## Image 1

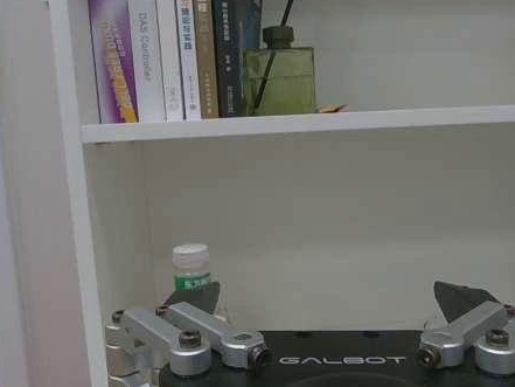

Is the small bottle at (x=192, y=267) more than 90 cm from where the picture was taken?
No

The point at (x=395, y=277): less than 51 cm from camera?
No

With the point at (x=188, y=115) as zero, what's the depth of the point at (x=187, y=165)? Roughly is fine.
20 cm

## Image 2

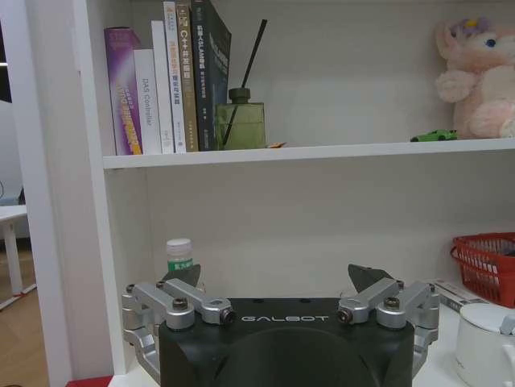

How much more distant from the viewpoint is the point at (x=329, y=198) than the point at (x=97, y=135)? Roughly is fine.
30 cm

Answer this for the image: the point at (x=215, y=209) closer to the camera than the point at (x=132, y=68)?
No

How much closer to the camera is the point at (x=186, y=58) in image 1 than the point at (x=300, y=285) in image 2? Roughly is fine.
25 cm

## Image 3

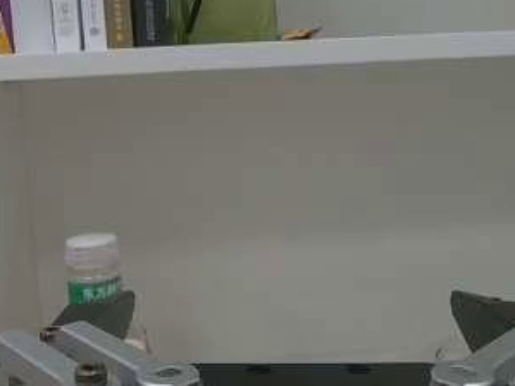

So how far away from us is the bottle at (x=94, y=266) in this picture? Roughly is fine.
52 cm

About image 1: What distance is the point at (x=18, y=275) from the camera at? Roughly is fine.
76 cm

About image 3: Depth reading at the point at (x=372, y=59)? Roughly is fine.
48 cm

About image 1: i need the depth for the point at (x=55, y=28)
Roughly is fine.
46 cm

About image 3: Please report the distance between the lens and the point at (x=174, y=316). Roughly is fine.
76 cm

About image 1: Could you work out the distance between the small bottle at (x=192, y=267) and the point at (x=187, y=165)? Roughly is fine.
25 cm

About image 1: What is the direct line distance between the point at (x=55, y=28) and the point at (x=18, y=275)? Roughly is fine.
45 cm

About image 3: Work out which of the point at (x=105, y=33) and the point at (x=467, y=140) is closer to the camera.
The point at (x=105, y=33)

